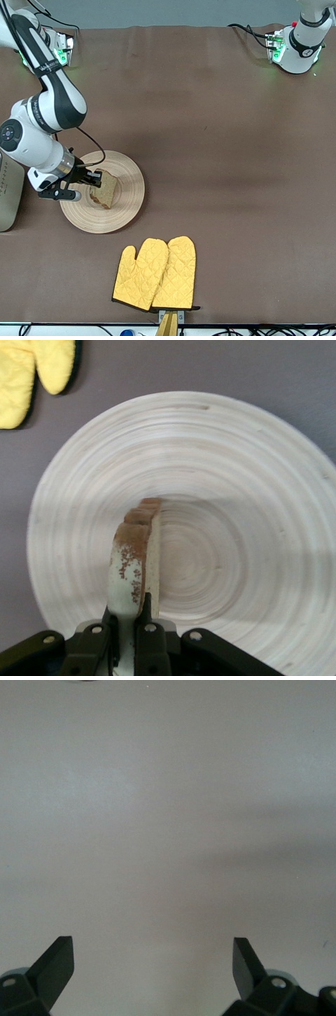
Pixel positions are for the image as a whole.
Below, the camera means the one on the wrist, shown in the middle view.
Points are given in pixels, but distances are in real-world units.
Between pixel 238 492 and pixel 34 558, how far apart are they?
21.9cm

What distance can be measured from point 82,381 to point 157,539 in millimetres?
189

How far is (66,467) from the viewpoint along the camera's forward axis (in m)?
0.257

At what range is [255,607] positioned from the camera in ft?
0.825

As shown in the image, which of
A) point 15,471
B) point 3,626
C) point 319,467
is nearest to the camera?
point 319,467

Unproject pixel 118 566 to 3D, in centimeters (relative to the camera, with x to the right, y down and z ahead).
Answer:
(-2.4, 2.8, 12.7)

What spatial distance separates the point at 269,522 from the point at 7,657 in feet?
0.687

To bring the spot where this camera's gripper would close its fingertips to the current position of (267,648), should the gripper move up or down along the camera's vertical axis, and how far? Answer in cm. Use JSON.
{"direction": "down", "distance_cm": 6.5}

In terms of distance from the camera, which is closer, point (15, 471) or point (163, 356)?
point (163, 356)

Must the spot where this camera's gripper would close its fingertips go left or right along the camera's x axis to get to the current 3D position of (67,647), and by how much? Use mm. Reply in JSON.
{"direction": "left", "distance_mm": 18}

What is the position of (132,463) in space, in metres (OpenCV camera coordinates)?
(-0.034, -0.042, 0.256)

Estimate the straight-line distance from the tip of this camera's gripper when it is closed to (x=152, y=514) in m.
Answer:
0.060

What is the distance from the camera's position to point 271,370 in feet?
0.794

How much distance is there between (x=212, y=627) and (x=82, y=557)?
150 mm

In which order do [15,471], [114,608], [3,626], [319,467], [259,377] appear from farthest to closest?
[3,626]
[15,471]
[259,377]
[319,467]
[114,608]

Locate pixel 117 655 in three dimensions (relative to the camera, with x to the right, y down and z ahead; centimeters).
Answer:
(-2.4, 6.9, 12.3)

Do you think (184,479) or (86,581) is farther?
(86,581)

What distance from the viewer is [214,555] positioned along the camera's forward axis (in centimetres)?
26.5

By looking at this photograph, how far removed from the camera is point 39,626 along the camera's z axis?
1.093 ft

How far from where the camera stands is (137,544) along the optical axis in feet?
0.446

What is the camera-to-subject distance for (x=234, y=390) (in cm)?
25.1

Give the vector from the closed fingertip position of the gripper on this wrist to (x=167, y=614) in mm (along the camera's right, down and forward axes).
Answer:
(22, 49, 115)

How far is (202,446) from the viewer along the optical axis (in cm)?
23.6

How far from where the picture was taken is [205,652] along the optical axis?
10.0 centimetres

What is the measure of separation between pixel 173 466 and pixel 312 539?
130 millimetres

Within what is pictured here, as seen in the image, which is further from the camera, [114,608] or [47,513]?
[47,513]

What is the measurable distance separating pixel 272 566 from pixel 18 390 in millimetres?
311
